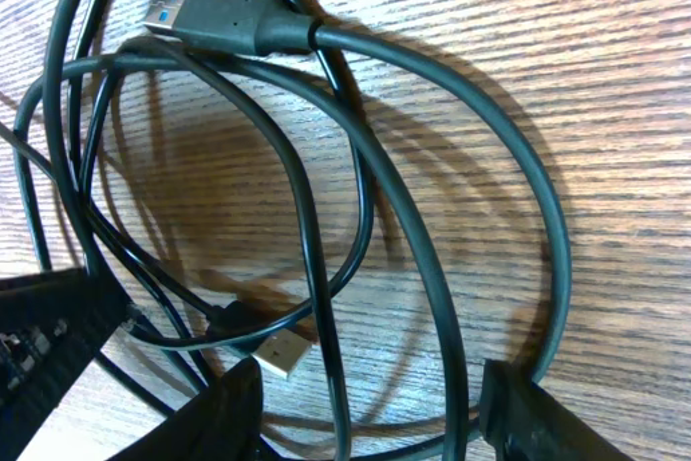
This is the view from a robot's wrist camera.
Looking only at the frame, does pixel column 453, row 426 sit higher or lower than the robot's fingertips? Lower.
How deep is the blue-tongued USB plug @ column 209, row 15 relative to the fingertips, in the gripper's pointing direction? Roughly 3.7 centimeters.
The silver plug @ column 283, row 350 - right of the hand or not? No.
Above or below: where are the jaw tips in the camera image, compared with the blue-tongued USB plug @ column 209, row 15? Below.
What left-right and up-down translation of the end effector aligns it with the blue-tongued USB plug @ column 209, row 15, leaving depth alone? 3.9 centimeters left, 7.3 centimeters up.
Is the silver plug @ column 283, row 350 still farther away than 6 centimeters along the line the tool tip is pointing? No.
